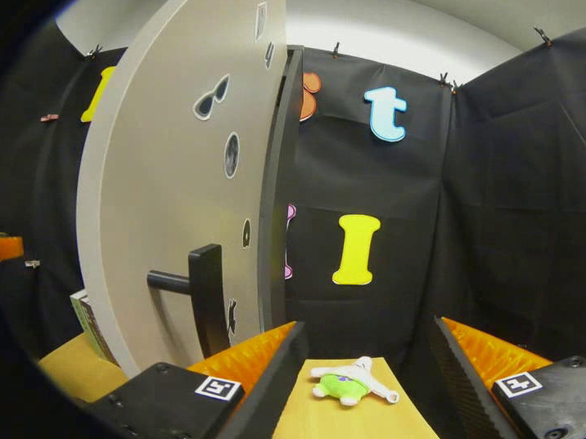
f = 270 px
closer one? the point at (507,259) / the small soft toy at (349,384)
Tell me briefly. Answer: The small soft toy at (349,384) is closest.
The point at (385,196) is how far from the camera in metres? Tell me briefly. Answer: That's 0.435 metres.
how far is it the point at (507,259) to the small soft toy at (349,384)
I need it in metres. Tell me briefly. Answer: 0.274 metres or so.
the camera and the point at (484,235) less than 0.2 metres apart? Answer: No
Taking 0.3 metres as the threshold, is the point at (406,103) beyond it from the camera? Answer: Yes
